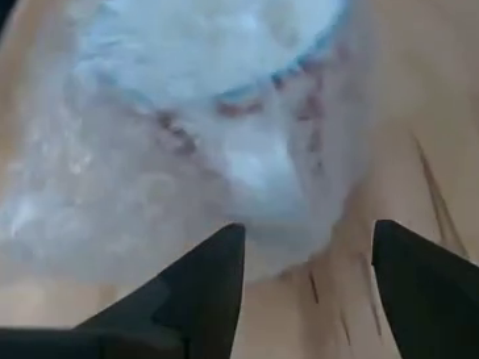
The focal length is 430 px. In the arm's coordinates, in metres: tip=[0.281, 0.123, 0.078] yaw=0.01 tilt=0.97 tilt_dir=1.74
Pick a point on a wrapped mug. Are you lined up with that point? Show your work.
Wrapped mug: at (241, 30)
Going straight down, the gripper lands at: (338, 318)
Gap right in the image ≈ -0.016 m
Gap up in the image ≈ 0.066 m
Image right, in the arm's axes = (cos(yaw), sin(yaw)) = (cos(0.01), sin(0.01)) = (1.000, 0.010)
Image up, in the arm's axes = (-sin(yaw), cos(yaw)) = (-0.010, 1.000)
Move = gap right · image right + gap up · image up = -0.016 · (1.000, 0.010) + 0.066 · (-0.010, 1.000) = (-0.017, 0.066) m
New position = tip + move = (0.281, 0.123) + (-0.017, 0.066) = (0.264, 0.189) m
Distance to move = √((-0.017)² + 0.066²) = 0.068 m
Lined up (within 0.02 m)? 0.068 ≥ 0.02, so no
